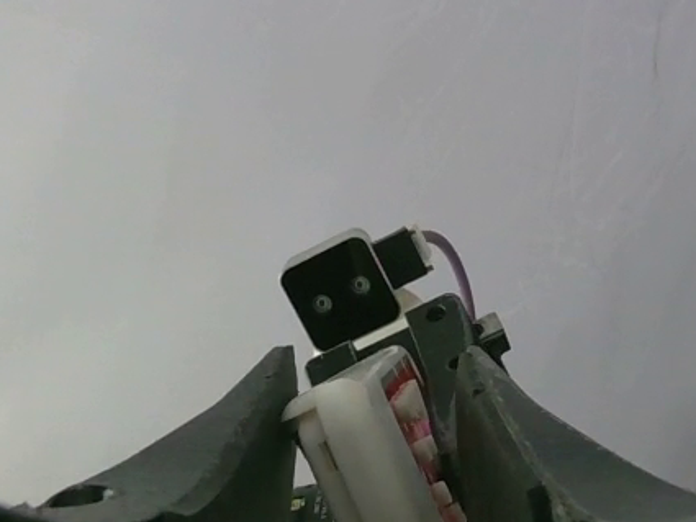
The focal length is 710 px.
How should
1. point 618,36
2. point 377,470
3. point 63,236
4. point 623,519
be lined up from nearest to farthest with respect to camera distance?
point 623,519 < point 377,470 < point 618,36 < point 63,236

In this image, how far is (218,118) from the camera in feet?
2.238

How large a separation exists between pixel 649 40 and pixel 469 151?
197mm

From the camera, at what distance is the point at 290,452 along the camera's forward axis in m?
0.121

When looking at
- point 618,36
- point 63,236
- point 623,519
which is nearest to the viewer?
point 623,519

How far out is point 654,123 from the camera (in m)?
0.658

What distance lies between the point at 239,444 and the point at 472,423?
0.136 ft

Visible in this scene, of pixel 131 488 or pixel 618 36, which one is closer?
pixel 131 488

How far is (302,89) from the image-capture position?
0.675m

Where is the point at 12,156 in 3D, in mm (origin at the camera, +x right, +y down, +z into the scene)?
(-320, -100, 697)

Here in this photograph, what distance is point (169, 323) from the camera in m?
0.705

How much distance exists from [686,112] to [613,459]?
659mm

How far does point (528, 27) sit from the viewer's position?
658 millimetres

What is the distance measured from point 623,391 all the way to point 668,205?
188 mm

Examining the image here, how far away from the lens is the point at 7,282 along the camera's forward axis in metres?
0.711

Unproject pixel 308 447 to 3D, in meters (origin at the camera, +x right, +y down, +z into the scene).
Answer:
(-0.006, 0.031, 0.116)

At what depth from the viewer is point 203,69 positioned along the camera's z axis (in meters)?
0.678

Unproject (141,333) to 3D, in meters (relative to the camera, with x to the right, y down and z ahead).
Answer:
(-0.202, 0.071, 0.708)

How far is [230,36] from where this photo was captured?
67.3 centimetres

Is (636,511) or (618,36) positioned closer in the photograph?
(636,511)

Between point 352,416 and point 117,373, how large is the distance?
0.649m

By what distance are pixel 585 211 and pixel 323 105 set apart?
0.270 meters

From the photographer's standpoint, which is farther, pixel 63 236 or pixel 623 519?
pixel 63 236
